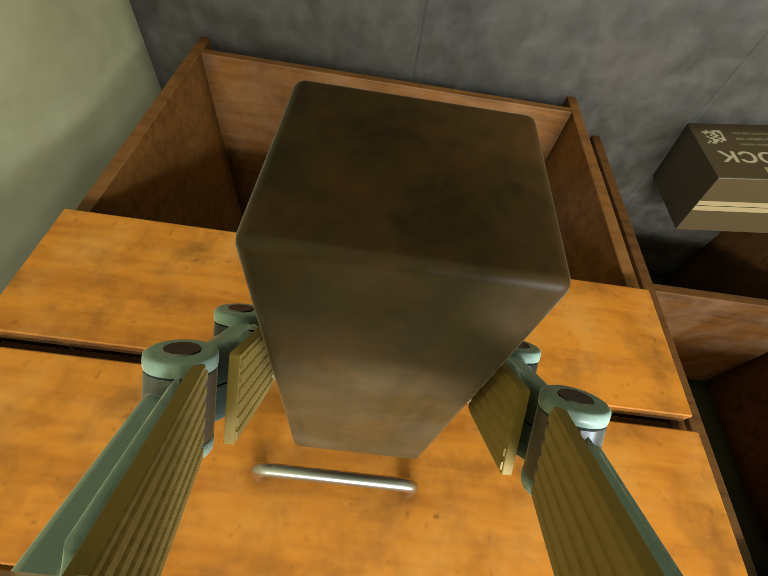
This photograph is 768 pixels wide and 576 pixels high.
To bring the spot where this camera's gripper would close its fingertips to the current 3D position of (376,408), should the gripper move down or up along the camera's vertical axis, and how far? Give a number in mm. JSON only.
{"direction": "down", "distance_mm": 27}

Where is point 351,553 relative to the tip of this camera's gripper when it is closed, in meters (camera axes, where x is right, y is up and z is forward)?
(-0.021, -0.173, 0.104)

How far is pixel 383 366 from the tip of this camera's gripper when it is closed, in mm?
53

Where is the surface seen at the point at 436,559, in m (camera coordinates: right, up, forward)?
(0.040, -0.209, 0.306)

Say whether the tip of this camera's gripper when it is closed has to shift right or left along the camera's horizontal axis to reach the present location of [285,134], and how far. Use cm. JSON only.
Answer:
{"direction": "left", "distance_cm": 2.5}

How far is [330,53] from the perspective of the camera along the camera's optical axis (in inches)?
28.50

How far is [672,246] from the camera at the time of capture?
106.0 centimetres

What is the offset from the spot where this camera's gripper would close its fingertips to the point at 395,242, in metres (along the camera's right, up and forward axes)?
(0.007, 0.040, -0.100)

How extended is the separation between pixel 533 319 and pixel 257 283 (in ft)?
0.249

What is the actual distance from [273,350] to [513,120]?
0.376ft

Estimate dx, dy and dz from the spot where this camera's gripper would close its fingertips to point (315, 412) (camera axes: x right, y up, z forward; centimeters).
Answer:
(-3.0, -3.3, 0.0)

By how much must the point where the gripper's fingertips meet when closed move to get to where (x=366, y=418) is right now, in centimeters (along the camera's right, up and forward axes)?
(-0.5, -3.6, 0.1)

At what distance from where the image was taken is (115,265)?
0.416 m

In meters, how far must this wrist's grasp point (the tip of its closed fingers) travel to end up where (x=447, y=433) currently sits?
0.202

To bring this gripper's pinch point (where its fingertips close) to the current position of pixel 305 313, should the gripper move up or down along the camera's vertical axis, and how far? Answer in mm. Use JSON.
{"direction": "up", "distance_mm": 21}

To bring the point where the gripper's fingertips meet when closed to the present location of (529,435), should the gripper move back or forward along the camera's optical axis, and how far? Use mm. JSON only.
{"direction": "back", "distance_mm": 57}

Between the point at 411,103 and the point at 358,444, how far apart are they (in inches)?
7.70

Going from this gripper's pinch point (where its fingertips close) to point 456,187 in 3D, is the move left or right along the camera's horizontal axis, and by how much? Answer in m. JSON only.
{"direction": "right", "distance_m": 0.024}

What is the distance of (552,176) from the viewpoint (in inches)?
30.15

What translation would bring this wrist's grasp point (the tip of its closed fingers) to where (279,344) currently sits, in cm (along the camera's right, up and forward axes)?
(-3.2, 0.9, -6.1)
